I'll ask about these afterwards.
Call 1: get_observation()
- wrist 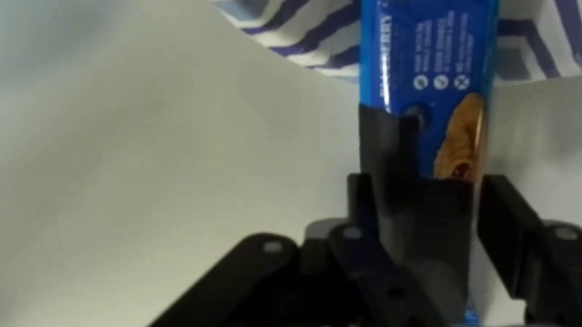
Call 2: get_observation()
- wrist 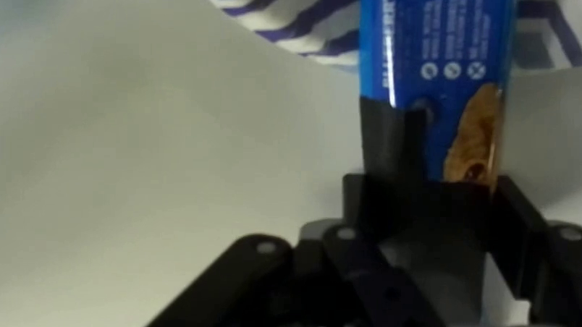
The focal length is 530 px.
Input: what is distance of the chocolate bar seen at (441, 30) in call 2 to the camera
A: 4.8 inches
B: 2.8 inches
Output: A
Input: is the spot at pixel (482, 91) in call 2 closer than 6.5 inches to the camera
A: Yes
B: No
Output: A
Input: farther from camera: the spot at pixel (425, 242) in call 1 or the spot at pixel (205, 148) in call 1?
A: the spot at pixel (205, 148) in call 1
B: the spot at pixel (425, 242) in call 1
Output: A
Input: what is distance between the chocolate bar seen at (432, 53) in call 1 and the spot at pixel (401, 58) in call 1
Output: 0.3 inches
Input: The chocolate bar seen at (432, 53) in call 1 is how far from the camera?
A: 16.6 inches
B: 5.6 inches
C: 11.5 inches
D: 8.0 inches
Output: B
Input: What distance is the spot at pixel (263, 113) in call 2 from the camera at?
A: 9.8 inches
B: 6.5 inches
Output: B
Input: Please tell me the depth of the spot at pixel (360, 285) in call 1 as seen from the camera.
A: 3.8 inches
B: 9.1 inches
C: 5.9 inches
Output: A
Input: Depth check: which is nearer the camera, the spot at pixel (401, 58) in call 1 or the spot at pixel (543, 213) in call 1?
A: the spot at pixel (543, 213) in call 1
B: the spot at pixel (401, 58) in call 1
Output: B
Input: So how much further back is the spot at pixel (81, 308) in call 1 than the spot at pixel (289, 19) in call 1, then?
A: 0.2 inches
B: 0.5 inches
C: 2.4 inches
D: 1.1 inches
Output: C
